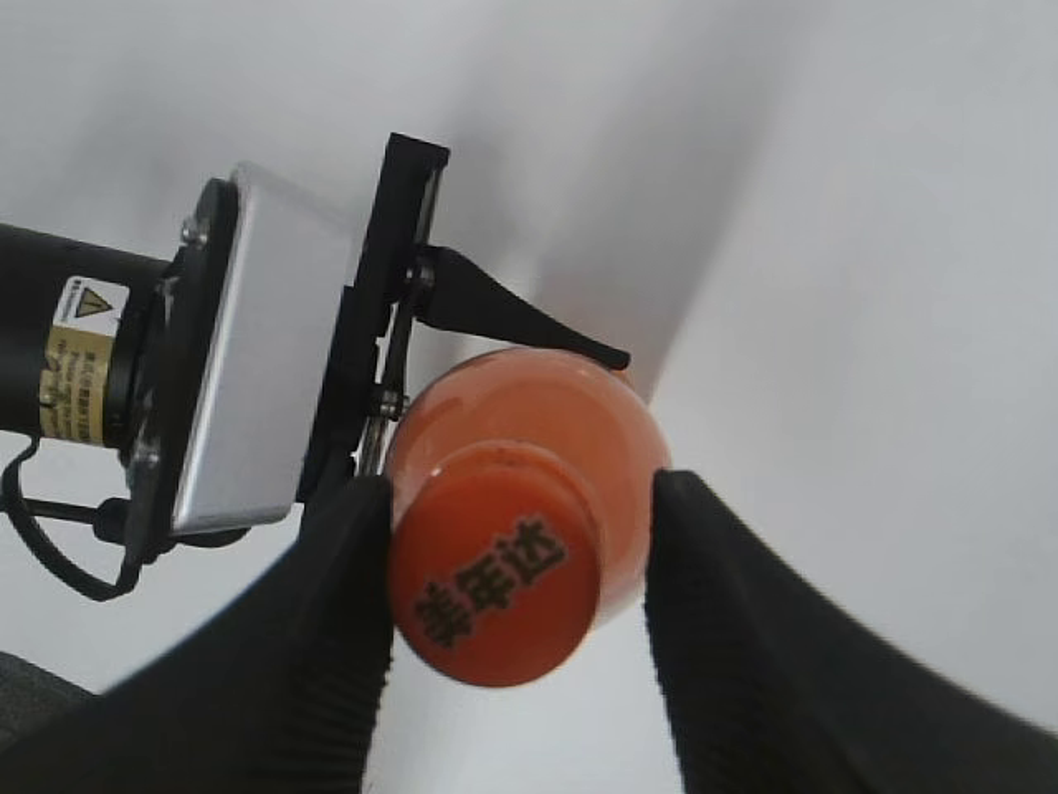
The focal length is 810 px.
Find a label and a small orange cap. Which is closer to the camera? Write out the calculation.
Label: pixel (86, 323), depth: about 20.9 cm
Small orange cap: pixel (493, 553), depth: about 10.8 cm
Depths: 10.8 < 20.9
Answer: small orange cap
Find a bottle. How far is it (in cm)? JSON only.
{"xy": [523, 462], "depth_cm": 11.2}
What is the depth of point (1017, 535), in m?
0.329
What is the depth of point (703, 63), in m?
0.333
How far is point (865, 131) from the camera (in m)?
0.328
